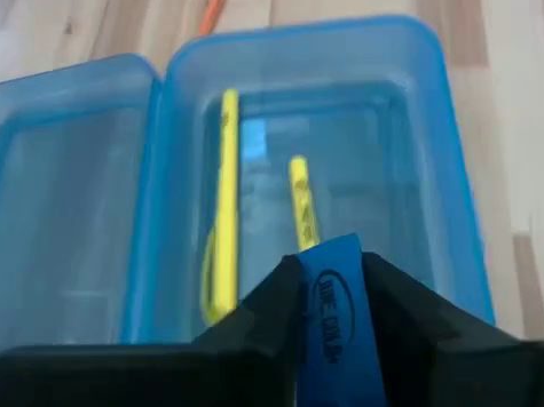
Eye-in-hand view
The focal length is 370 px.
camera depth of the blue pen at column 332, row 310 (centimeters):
8.3
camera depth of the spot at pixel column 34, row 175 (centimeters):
23.5
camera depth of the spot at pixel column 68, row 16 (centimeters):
27.8
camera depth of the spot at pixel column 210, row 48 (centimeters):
18.6
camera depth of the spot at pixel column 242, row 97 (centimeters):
22.1
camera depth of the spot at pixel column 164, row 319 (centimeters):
17.4
